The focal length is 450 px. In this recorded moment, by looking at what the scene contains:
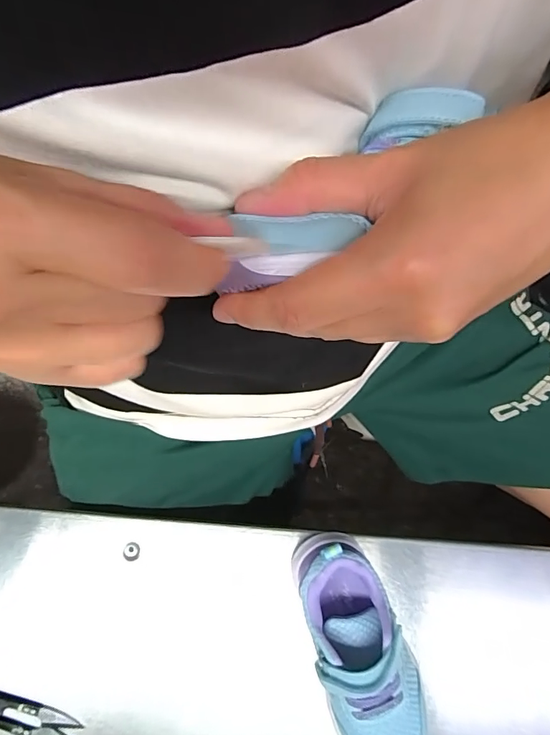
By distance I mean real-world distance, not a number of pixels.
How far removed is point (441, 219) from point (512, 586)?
13.19 inches

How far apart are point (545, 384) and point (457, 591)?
0.18m

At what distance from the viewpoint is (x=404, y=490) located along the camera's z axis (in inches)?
40.96

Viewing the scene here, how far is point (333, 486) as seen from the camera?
106.7cm

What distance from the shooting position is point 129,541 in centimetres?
36.5

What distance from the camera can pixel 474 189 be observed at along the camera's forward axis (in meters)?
0.15

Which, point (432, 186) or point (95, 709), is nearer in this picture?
point (432, 186)

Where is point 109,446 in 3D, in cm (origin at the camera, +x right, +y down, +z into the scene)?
(-13.1, 6.3, 34.8)

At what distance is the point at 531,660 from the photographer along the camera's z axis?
34.6 centimetres

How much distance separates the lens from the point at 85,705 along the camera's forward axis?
0.33 m

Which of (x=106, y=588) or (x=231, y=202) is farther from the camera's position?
(x=106, y=588)

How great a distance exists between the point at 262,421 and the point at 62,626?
243 millimetres

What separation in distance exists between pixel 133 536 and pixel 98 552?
0.100 ft

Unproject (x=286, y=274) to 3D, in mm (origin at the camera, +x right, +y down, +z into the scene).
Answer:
(4, -33, 162)

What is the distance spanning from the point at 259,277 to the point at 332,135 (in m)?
0.07

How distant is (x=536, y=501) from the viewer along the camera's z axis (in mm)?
409

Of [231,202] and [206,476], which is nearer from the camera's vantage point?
[231,202]

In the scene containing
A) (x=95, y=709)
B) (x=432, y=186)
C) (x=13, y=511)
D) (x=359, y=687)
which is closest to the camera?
(x=432, y=186)

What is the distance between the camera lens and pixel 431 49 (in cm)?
17.1

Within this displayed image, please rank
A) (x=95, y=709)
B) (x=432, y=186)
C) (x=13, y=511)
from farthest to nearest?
(x=13, y=511), (x=95, y=709), (x=432, y=186)

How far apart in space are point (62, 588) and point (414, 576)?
11.30 inches

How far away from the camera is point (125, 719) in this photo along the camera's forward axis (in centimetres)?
32.8

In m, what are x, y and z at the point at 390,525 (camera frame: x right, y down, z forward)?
(0.264, 0.362, 1.014)
